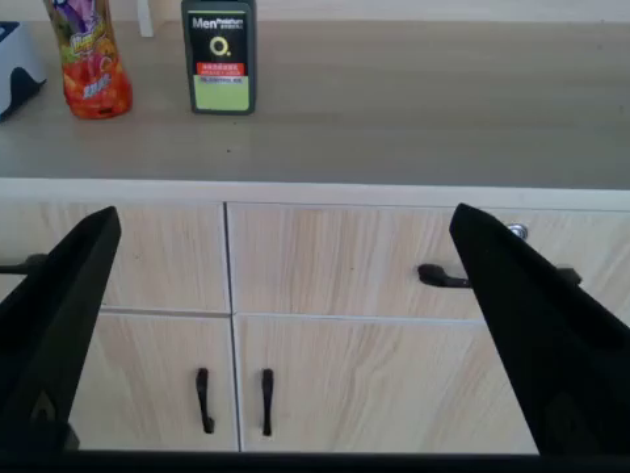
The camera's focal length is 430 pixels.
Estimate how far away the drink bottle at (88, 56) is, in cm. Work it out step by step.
True size: about 5.1 cm
Opposite edges: (60, 63), (118, 49)
Size in pixels = sqrt((118 - 60)^2 + (63 - 49)^2) = 60 px
Distance from the camera = focal length * true size / size in pixels = 430 * 5.1 / 60 = 36.5 cm
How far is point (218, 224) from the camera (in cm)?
35.4
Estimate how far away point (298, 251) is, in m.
0.38
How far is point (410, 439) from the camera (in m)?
0.59
